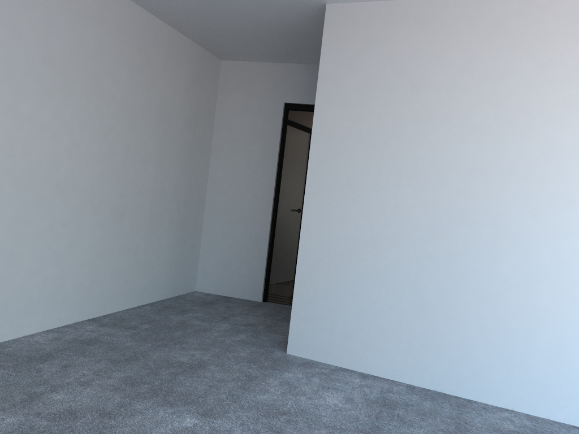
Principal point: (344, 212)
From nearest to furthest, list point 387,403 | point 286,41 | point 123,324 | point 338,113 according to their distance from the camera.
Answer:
point 387,403
point 338,113
point 123,324
point 286,41

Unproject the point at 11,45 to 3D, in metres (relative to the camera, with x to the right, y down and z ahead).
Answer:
(-1.97, -0.99, 2.95)

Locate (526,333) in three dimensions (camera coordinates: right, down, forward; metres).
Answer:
(1.08, 0.72, 2.94)

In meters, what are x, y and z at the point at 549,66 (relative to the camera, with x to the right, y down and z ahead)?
(1.22, -0.86, 2.94)

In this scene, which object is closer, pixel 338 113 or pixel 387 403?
pixel 387 403

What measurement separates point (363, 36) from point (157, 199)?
2.40 metres

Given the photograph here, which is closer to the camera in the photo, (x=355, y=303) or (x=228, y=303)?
(x=355, y=303)

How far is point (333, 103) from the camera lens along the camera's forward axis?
3473 millimetres

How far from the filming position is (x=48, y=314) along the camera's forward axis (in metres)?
3.45

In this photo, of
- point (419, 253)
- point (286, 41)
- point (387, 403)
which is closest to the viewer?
point (387, 403)

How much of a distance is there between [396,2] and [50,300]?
3.12 metres

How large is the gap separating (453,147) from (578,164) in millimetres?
725

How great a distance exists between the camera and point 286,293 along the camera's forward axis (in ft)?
19.2

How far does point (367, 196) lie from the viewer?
3.35 m

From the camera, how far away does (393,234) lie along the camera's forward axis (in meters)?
3.28

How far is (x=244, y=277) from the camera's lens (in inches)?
206

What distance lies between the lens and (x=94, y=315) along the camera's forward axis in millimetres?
3896

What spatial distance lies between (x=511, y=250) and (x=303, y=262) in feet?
4.59

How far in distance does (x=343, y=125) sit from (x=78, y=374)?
2204 millimetres

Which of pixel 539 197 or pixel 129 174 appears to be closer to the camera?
pixel 539 197

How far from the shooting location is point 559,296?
2880 mm

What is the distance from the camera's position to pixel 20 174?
3.11 metres

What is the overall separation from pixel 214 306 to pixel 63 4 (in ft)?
9.07
